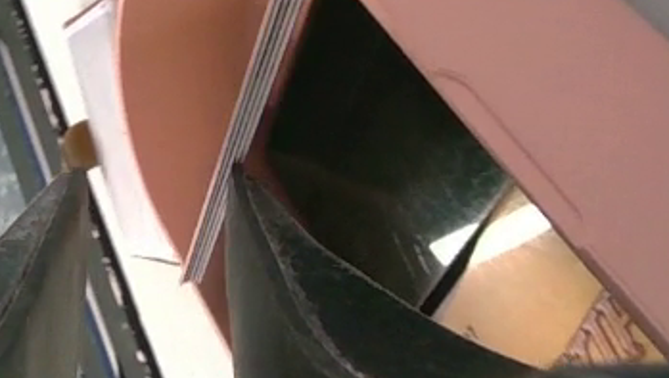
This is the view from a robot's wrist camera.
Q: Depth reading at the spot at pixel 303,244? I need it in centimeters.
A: 11.0 centimeters.
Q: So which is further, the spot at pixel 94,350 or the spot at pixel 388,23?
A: The spot at pixel 94,350.
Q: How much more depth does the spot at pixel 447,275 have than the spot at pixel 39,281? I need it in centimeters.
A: 6.9 centimeters.
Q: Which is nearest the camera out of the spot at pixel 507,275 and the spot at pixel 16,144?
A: The spot at pixel 507,275.
